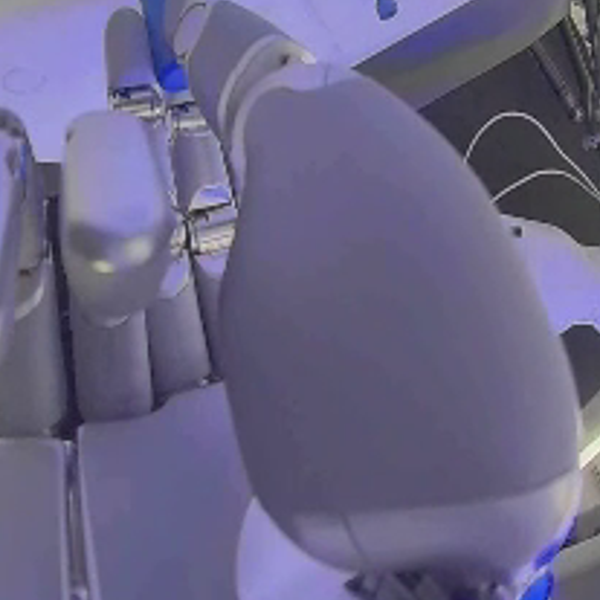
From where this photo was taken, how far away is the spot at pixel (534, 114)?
I'd estimate 26.1 inches.
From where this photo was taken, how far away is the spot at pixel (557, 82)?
I'd estimate 25.0 inches.
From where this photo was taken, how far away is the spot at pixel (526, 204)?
I'd estimate 27.8 inches.
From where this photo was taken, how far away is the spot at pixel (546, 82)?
I'd estimate 25.3 inches.
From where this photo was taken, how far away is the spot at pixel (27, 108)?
I'd estimate 7.4 inches.
